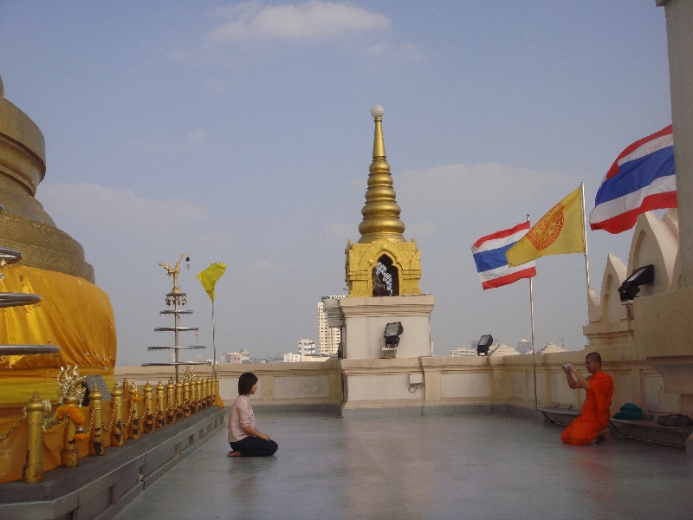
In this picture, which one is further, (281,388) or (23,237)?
(281,388)

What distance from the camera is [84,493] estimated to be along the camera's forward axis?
550cm

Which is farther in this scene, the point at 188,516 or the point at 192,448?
the point at 192,448

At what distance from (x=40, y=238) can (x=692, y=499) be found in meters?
8.59

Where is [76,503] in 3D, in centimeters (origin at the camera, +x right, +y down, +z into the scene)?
(-169, 153, 533)

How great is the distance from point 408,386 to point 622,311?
7150mm

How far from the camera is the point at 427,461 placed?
9289mm

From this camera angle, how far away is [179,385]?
1143cm

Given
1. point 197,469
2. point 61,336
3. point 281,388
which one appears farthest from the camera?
point 281,388

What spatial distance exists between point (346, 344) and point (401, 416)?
416 centimetres

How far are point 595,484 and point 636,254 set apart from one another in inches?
218

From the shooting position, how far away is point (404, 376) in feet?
61.1

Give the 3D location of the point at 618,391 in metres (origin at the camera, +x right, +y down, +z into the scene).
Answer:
(3.74, 1.80, 11.64)

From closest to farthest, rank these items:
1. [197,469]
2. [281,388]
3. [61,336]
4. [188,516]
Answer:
[188,516] < [197,469] < [61,336] < [281,388]

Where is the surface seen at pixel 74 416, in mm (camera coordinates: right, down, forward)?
(-1887, 1083, 5879)

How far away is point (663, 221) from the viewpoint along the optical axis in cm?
1179

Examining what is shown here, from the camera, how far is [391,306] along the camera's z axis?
856 inches

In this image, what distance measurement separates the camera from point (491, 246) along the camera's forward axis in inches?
742

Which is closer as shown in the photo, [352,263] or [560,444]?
[560,444]

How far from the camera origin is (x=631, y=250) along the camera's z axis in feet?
40.0

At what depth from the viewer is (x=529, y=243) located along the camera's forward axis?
49.1 feet

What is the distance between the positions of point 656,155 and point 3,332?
842 cm

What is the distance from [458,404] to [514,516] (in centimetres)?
1242
